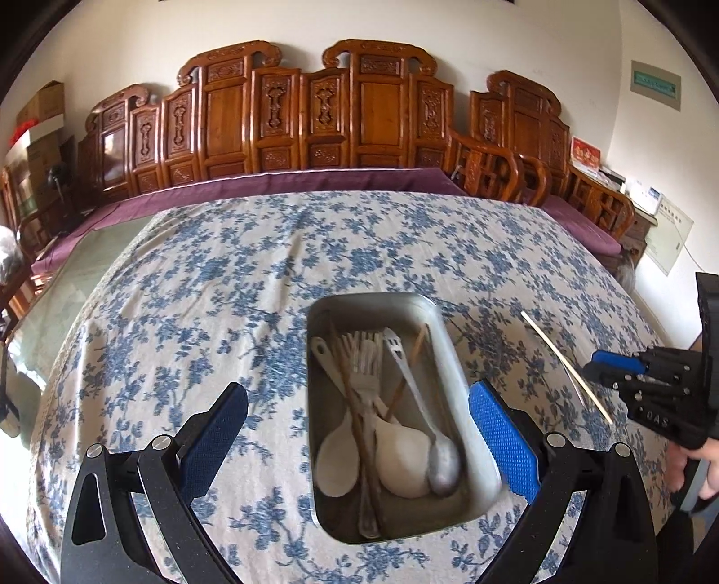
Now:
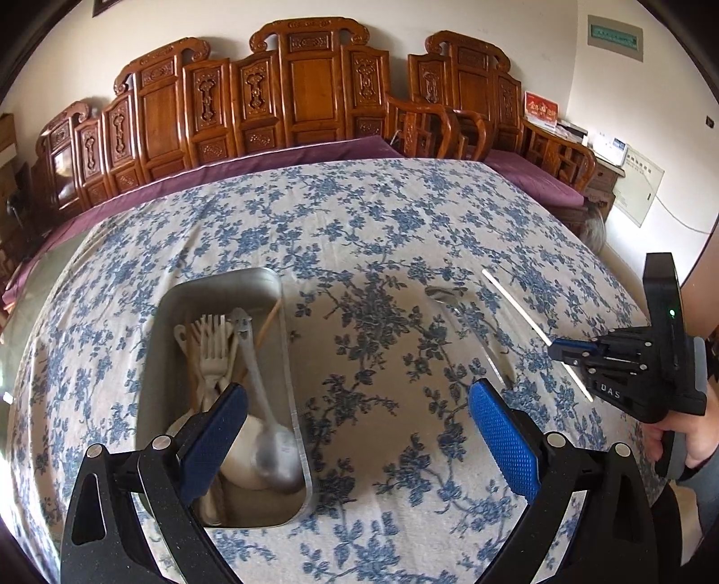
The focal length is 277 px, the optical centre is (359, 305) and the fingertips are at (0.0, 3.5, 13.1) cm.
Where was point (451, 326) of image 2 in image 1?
[546, 358]
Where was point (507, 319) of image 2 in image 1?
[581, 356]
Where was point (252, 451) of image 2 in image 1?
[426, 462]
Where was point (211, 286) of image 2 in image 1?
[358, 303]
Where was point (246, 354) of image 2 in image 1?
[405, 372]
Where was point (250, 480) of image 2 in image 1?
[417, 489]
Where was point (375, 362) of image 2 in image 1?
[499, 385]
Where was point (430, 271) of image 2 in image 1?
[525, 311]
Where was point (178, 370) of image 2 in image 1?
[317, 383]
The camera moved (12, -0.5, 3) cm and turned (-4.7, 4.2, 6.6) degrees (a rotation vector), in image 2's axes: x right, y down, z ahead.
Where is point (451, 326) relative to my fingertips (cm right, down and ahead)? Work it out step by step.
Same point in image 1: (546, 358)
Lens distortion: too large to triangulate
Depth by eye ≈ 26.5 cm
Right of the camera ≈ 9.2 cm
Down from the camera ≈ 2.0 cm
From the fingertips = (right, down, depth) - fingertips = (9.2, 2.0, 26.5) - (0.0, 3.5, 13.1) = (9.2, -1.5, 13.4) cm
Is that point where the fingertips would close? no
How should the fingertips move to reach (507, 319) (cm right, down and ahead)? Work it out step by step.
Same point in image 1: (581, 356)
Lens distortion: too large to triangulate
Depth by eye ≈ 27.3 cm
Right of the camera ≈ 16.3 cm
Down from the camera ≈ 1.5 cm
From the fingertips = (right, down, depth) - fingertips = (16.3, 1.5, 27.3) - (0.0, 3.5, 13.1) = (16.3, -2.0, 14.2) cm
Is that point where the fingertips would close? no
